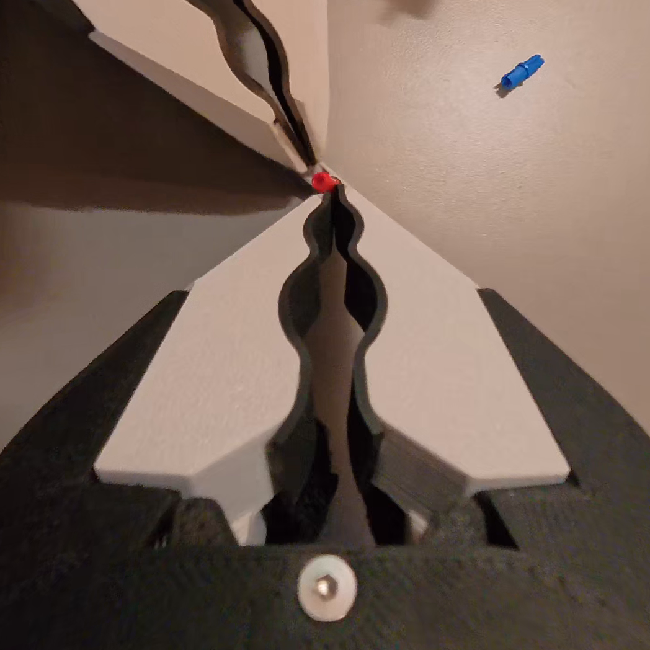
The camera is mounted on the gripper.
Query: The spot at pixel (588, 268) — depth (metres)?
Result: Its depth is about 0.159 metres.
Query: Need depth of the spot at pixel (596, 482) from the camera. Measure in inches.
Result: I'd say 2.6 inches.
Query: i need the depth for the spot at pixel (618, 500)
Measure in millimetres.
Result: About 65 millimetres from the camera.
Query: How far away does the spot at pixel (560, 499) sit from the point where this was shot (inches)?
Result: It's roughly 2.6 inches from the lens.
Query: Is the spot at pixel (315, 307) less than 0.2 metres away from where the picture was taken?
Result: yes
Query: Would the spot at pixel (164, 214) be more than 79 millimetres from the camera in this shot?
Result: yes
